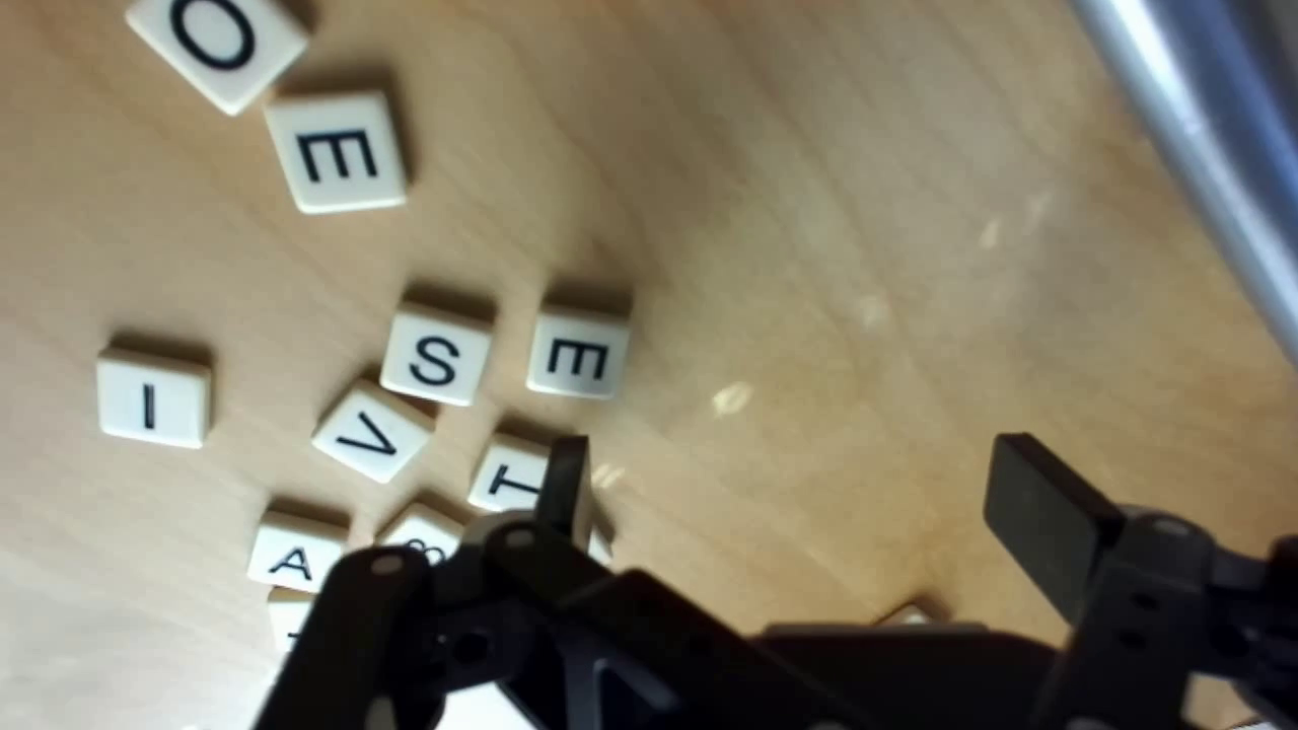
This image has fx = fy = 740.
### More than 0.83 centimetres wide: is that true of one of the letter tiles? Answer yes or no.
yes

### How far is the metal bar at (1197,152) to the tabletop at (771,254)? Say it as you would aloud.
seven centimetres

